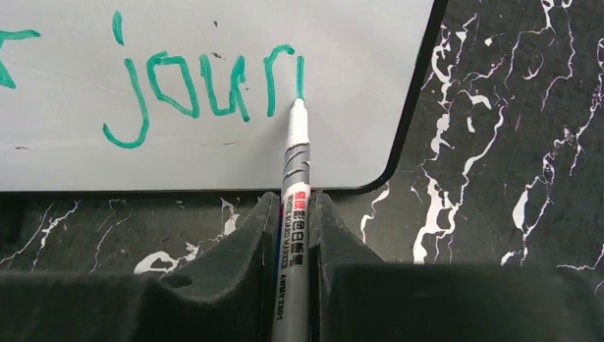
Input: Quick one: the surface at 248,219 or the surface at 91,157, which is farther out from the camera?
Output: surface at 91,157
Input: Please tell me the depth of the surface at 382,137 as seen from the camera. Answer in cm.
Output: 21.1
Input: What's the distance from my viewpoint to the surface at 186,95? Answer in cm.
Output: 18.4
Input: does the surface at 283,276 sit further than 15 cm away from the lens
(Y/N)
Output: N
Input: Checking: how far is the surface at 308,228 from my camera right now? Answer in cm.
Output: 13.2
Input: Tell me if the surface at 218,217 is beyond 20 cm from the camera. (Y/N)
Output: Y
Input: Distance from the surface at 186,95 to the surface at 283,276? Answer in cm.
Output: 10.2
